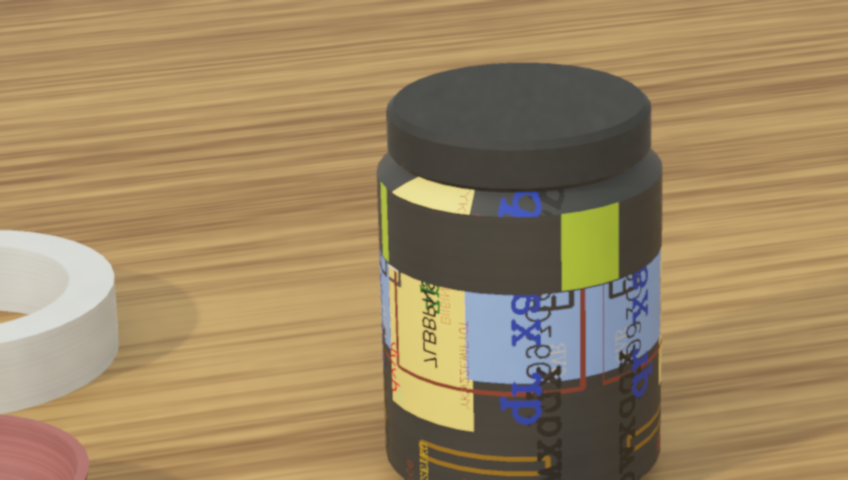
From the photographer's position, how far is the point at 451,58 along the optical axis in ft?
3.837

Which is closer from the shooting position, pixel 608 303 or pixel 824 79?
pixel 608 303

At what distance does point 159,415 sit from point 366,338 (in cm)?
8.6

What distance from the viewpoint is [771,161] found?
1032 mm

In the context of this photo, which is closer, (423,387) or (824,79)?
(423,387)

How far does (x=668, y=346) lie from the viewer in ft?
2.842

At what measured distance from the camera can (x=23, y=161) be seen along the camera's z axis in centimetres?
105.5

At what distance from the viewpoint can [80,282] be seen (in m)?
0.867

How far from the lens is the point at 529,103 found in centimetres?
74.3

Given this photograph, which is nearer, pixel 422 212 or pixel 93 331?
pixel 422 212

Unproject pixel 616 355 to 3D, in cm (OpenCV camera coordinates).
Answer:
(5.4, 3.2, 74.0)

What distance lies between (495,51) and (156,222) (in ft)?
0.804

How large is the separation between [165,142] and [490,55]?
0.568 feet

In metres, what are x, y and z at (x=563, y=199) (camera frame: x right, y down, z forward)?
(0.038, -0.011, 0.719)

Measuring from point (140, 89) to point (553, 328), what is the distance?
1.474 ft

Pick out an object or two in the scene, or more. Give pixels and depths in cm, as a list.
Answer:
- jar (521,276): 72.2 cm

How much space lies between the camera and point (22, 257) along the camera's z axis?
35.37 inches

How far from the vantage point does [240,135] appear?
42.44 inches
